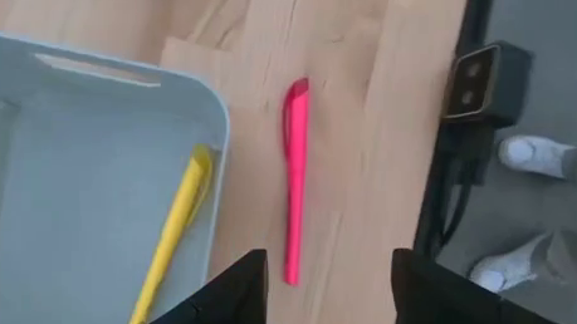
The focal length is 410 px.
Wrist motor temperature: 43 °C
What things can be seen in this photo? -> A pink pen or marker, a yellow pen or marker in a pale blue-grey bin, a wooden tabletop, a black device at the table's edge, someone's shoes and the black gripper fingers.
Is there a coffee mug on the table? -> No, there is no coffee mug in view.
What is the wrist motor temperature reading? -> 43 °C
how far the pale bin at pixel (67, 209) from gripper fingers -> Estimated at 21.3 centimetres.
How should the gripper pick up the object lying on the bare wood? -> Close the fingers gently across the middle of its narrow body, then lift it straight up.
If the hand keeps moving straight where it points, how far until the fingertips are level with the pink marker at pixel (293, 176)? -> About 16.9 centimetres along the axis.
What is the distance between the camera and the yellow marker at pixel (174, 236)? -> It's roughly 25.9 centimetres from the lens.
